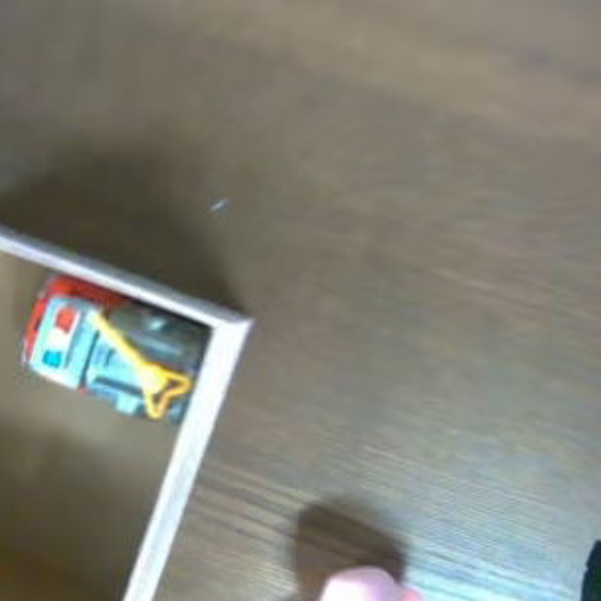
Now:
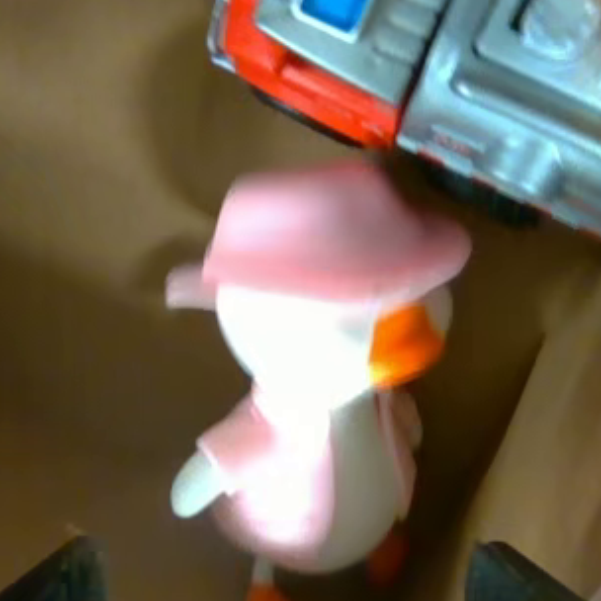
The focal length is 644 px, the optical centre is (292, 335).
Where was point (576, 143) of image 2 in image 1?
[136, 397]
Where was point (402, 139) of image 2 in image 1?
[91, 395]
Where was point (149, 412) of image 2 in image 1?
[7, 532]
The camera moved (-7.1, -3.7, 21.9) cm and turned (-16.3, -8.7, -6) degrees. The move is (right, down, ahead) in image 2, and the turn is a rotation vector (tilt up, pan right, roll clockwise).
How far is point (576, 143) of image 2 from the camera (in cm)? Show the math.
In image 1: (136, 397)
Lens distortion: small
With the camera's turn undone = (136, 397) rotated by (16.3, 8.7, 6) degrees = (239, 201)
Disparity in x = 239 - 576 = -337 px
Pixels from centre = 239 - 292 = -53 px
Depth = (focal length × move right - pixels from centre × move ahead) / disparity = (644 × (-7.1) - (-53) × 21.9) / (-337) = (-4572.4 - (-1160.7)) / (-337) = -3411.7 / (-337) = 10.1 cm
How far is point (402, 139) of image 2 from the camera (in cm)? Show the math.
In image 1: (91, 395)
Lens distortion: small
With the camera's turn undone = (91, 395) rotated by (16.3, 8.7, 6) degrees = (197, 195)
Disparity in x = 197 - 402 = -205 px
Pixels from centre = 197 - 292 = -95 px
Depth = (focal length × move right - pixels from centre × move ahead) / disparity = (644 × (-7.1) - (-95) × 21.9) / (-205) = (-4572.4 - (-2080.5)) / (-205) = -2491.9 / (-205) = 12.2 cm
